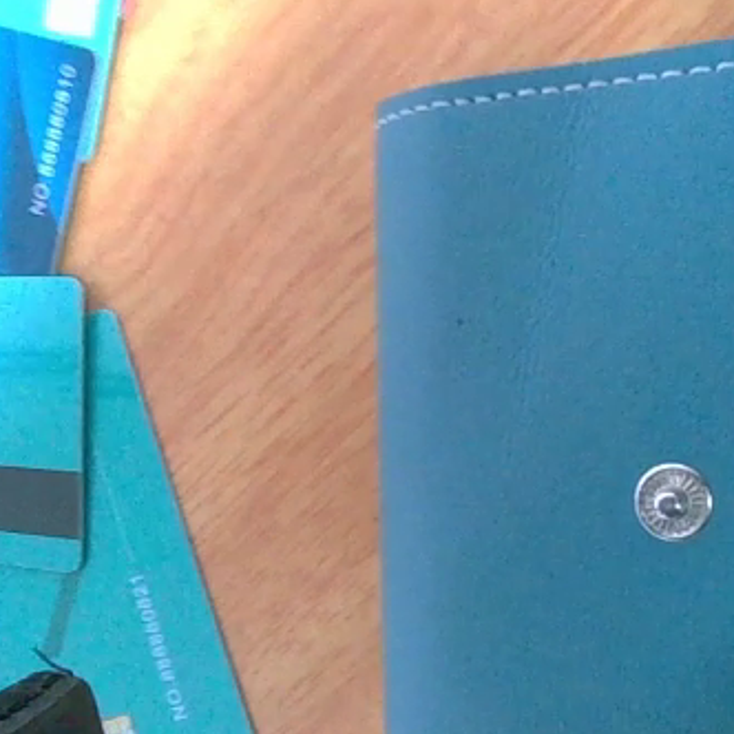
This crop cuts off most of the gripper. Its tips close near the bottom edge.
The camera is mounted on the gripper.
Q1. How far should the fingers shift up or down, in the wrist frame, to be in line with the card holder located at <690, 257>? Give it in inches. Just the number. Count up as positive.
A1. 1.8

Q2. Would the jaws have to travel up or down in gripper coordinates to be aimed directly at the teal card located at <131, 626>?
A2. down

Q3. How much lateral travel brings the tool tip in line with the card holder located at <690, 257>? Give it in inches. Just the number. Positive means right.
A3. 0.8

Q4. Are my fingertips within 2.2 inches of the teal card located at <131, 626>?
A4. No

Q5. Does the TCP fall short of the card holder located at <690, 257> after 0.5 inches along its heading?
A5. Yes

